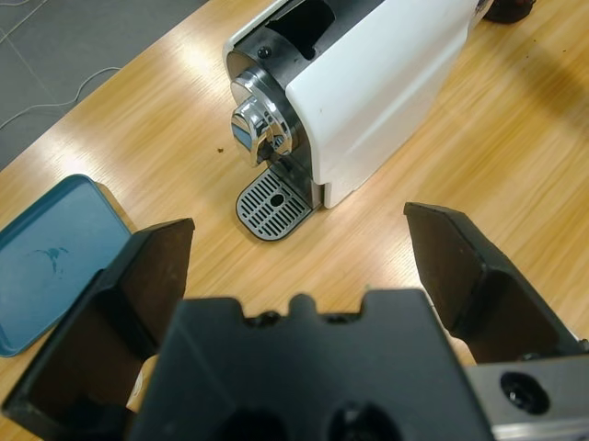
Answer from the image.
* **nearer to lens (pixel column 392, row 180 / pixel column 206, row 40):** pixel column 392, row 180
* **3D dist pixel column 392, row 180 to pixel column 509, row 310 (meters):** 0.323
* **nearest pick (pixel column 545, row 226, pixel column 509, row 310):** pixel column 509, row 310
* **camera distance difference pixel column 133, row 171 vs pixel column 424, row 331 (meters):** 0.352
* **viewer distance to pixel column 553, row 255 (meters):** 0.335
* **distance pixel column 553, row 255 to pixel column 545, row 226 (meters):** 0.038
